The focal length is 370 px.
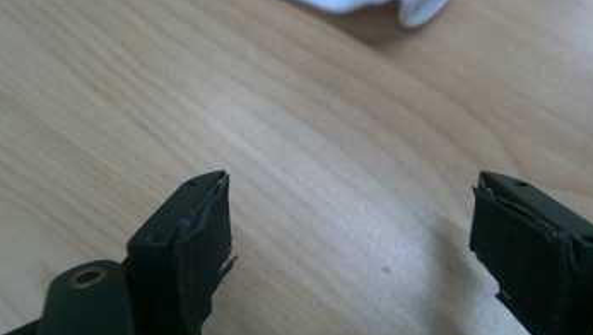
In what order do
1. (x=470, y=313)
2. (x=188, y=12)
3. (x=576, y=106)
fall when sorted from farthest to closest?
(x=188, y=12)
(x=576, y=106)
(x=470, y=313)

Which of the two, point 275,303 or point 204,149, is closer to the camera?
point 275,303

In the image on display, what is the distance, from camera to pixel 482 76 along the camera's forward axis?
138 millimetres

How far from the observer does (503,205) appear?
80 mm

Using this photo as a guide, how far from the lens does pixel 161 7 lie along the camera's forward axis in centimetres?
16.9

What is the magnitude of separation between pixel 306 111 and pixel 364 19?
5.1 centimetres

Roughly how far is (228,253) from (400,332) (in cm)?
5.7

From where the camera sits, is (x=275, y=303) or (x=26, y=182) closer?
(x=275, y=303)

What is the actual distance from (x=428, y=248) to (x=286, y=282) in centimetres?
4.6

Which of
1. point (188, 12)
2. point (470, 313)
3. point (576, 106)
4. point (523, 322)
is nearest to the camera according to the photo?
point (523, 322)

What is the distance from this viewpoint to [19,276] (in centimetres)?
12.4

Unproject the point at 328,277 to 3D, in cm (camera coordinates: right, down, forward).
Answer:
(1.0, 3.4, 11.4)

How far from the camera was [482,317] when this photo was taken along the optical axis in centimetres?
10.4

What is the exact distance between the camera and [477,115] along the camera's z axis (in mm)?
132

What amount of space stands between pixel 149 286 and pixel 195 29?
0.125 m

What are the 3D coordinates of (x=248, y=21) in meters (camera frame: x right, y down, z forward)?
(-0.020, -0.062, 0.161)

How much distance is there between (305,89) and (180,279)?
0.308ft

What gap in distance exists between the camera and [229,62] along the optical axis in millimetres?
152

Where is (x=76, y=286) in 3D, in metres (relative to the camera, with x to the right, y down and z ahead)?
(-0.037, 0.020, 0.064)

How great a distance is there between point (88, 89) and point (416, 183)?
5.22 inches

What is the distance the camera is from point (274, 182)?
5.06 inches

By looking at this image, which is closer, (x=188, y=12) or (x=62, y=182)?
(x=62, y=182)

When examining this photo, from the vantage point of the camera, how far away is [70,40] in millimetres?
166
